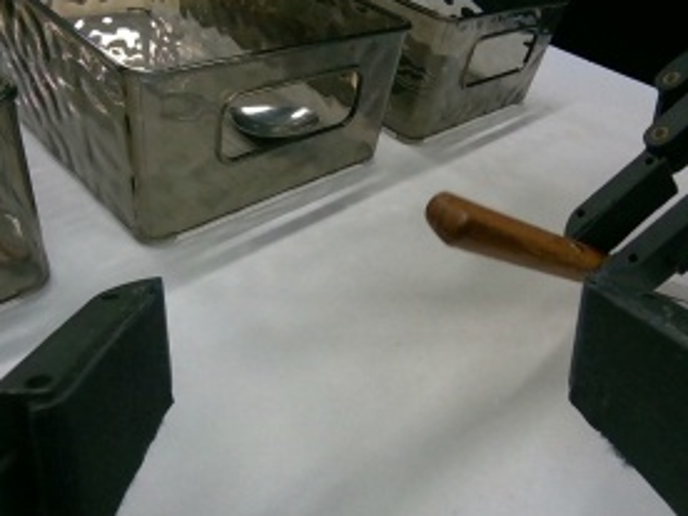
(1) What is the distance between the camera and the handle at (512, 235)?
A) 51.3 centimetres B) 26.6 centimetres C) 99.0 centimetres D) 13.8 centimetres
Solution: D
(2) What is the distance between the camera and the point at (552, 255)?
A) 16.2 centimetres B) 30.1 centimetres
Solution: A
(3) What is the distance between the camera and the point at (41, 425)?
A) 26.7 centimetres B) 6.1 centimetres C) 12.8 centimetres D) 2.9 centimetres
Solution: B
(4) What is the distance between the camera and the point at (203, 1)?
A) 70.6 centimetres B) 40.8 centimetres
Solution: B
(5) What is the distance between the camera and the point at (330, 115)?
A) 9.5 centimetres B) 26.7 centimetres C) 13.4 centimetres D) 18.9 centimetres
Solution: B
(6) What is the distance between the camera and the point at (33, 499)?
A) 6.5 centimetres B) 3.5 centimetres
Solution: A
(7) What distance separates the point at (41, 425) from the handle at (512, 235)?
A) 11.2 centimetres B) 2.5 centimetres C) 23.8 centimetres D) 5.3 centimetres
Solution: A
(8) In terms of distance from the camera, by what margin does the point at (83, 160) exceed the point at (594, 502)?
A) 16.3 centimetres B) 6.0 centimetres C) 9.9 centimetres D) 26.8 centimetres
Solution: B
